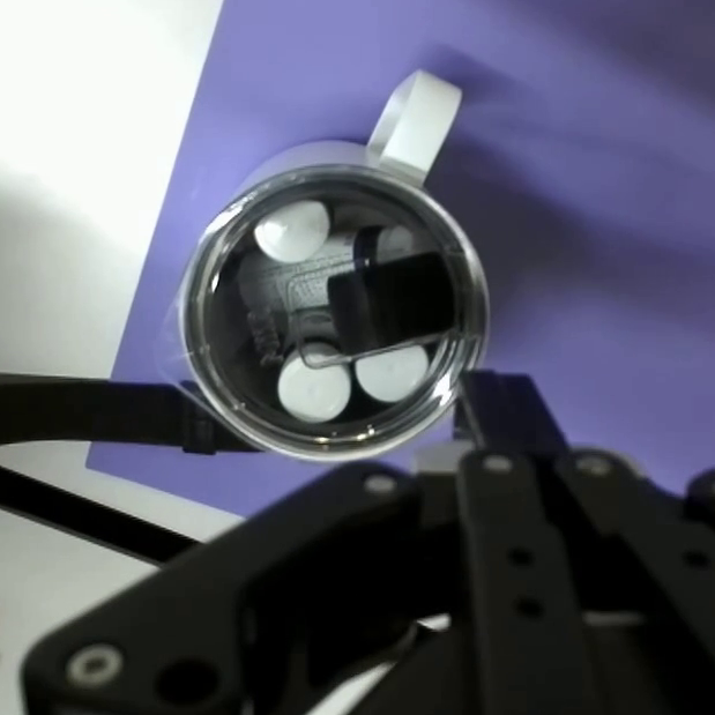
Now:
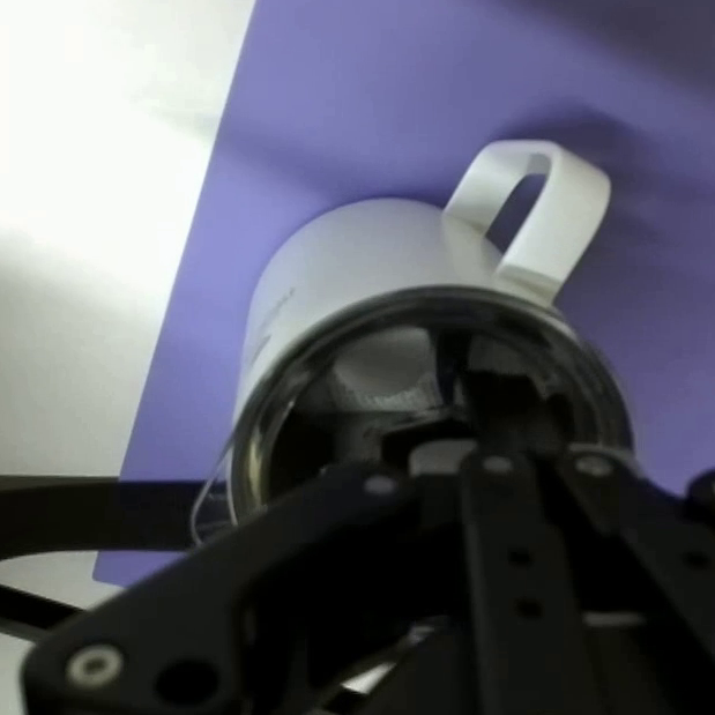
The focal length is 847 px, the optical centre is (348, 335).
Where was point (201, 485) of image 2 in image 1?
[177, 386]
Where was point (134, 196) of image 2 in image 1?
[124, 139]
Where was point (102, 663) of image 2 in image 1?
on the gripper
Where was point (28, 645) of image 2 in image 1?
[30, 525]
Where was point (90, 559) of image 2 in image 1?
[83, 449]
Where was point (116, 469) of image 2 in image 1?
[106, 371]
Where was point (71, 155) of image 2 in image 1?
[75, 105]
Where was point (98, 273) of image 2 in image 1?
[95, 202]
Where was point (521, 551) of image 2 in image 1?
on the gripper
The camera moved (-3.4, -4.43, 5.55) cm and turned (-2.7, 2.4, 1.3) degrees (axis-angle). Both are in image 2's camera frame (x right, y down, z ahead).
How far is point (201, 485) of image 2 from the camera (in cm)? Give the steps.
In image 1: (177, 386)
Lens distortion: small
Without the rotation = (177, 386) rotated by (2.7, -2.4, -1.3) degrees = (141, 351)
Parallax in y = 351 - 485 = -134 px
Pixels from centre = 351 - 335 = 16 px
Depth = (focal length · move down - pixels from centre · move ahead) / parallax = (847 · (-4.43) - 16 · 5.55) / (-134) = (-3752.21 - 88.8) / (-134) = -3841.01 / (-134) = 28.7 cm
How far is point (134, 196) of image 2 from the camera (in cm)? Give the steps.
In image 1: (124, 139)
Lens distortion: small
Without the rotation = (124, 139) rotated by (2.7, -2.4, -1.3) degrees = (78, 99)
Parallax in y = 99 - 196 = -97 px
Pixels from centre = 99 - 335 = -236 px
Depth = (focal length · move down - pixels from centre · move ahead) / parallax = (847 · (-4.43) - (-236) · 5.55) / (-97) = (-3752.21 - (-1309.8)) / (-97) = -2442.41 / (-97) = 25.2 cm
